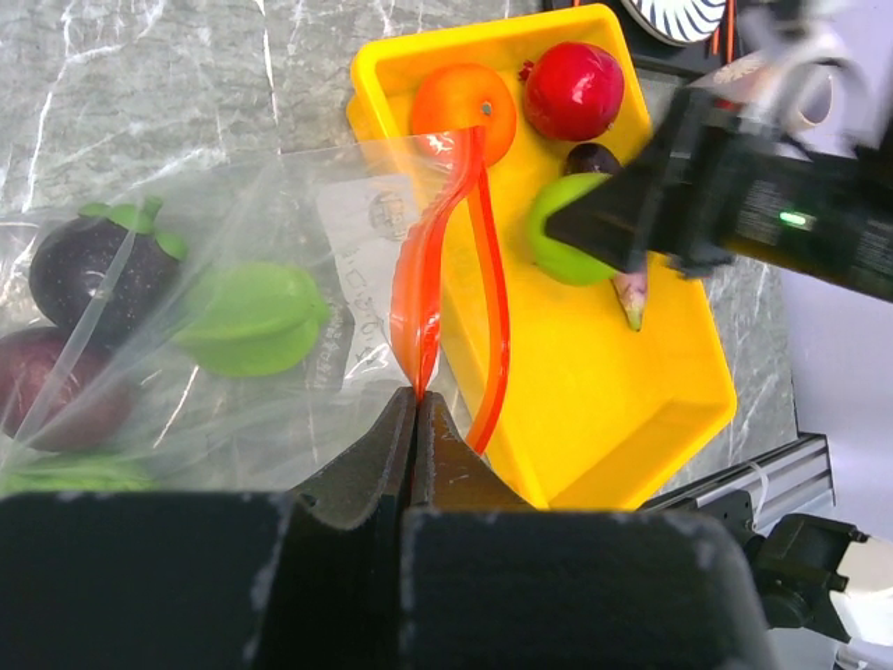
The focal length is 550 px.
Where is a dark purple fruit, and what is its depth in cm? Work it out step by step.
Pixel: (590, 157)
Edges: (566, 159), (615, 157)
Size in the image = √((615 - 566)² + (159 - 157)²) = 49 px
Real size ≈ 4.0 cm
Depth = focal length · real size / size in the image = 550 · 4.0 / 49 = 44.9 cm
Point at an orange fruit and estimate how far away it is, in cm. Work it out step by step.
Pixel: (461, 97)
Edges: (420, 88), (515, 127)
Size in the image = √((515 - 420)² + (127 - 88)²) = 103 px
Real size ≈ 7.2 cm
Depth = focal length · real size / size in the image = 550 · 7.2 / 103 = 38.4 cm
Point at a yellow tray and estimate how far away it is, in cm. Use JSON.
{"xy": [611, 405], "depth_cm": 50.0}
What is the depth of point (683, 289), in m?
0.482
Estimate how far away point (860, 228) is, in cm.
25.1
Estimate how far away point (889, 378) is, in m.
0.631
